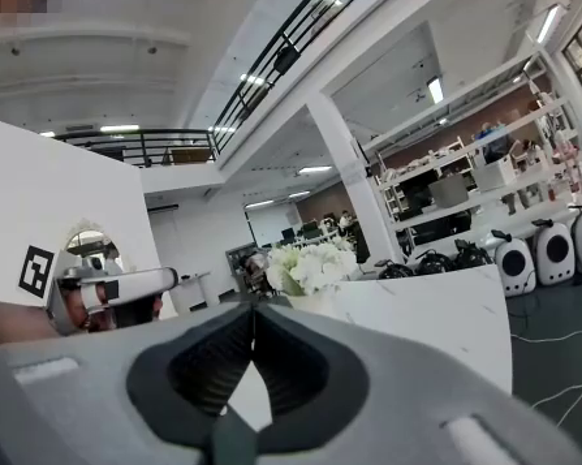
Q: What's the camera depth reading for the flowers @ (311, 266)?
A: 0.31 m
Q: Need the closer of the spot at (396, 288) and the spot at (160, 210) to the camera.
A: the spot at (396, 288)
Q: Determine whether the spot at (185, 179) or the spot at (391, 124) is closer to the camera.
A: the spot at (185, 179)
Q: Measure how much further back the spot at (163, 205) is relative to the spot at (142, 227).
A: 2.46 m
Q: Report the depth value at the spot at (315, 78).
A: 1.86 m
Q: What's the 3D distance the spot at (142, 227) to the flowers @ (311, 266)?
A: 1.64 m
